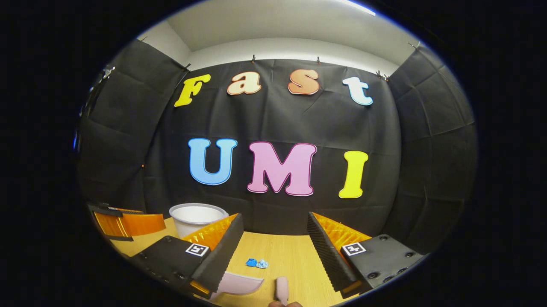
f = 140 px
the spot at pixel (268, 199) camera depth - 0.666 metres
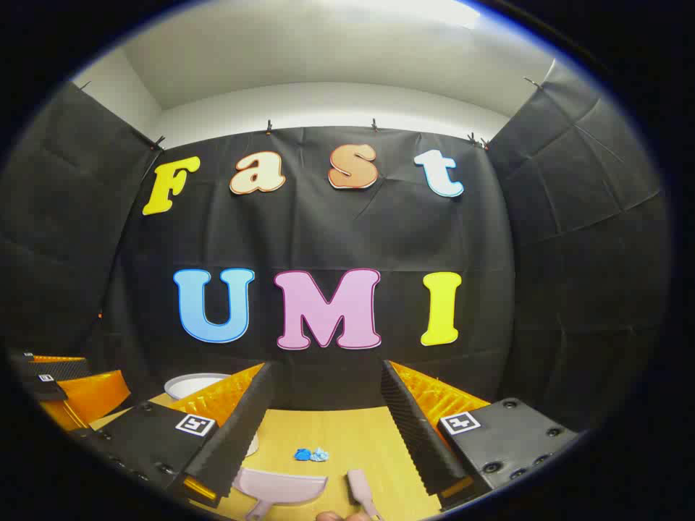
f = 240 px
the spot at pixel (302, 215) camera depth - 0.773 metres
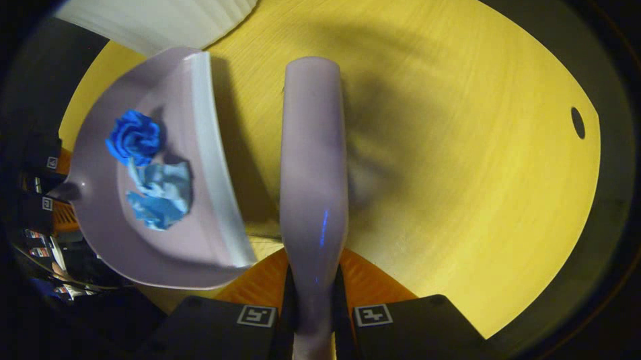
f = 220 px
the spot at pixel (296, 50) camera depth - 0.161 metres
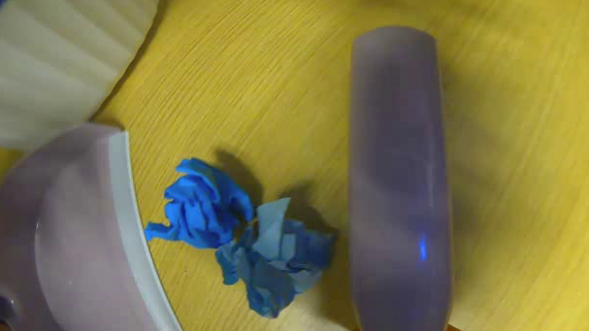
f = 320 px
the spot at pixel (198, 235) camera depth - 0.149 metres
